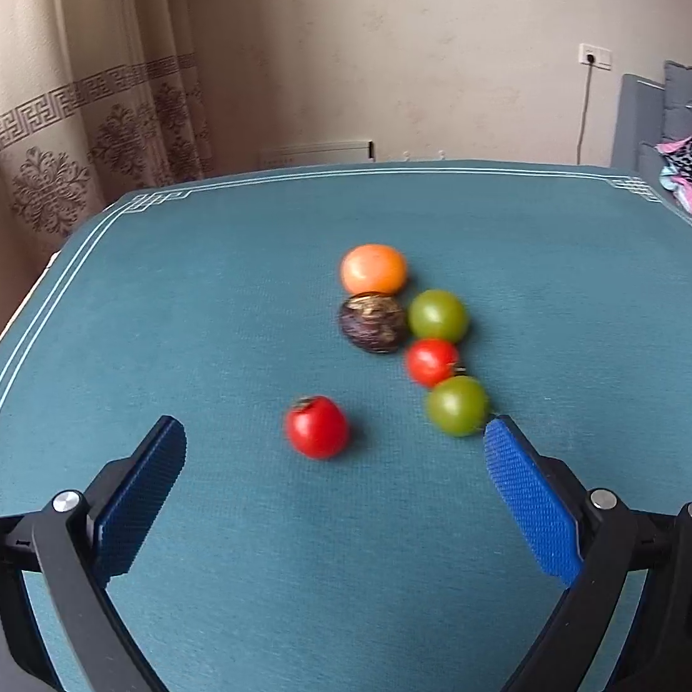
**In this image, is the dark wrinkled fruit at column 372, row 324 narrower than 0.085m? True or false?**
True.

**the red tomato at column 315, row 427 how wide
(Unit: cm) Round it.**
Around 3cm, I'd say.

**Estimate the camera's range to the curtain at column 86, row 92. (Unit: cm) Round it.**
Depth: 48cm.

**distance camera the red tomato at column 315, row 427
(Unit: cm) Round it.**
It's roughly 17cm from the lens.

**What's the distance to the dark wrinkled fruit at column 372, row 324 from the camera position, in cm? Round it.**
It's 22cm away.

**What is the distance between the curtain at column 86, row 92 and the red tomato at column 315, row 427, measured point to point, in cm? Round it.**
Close to 68cm.

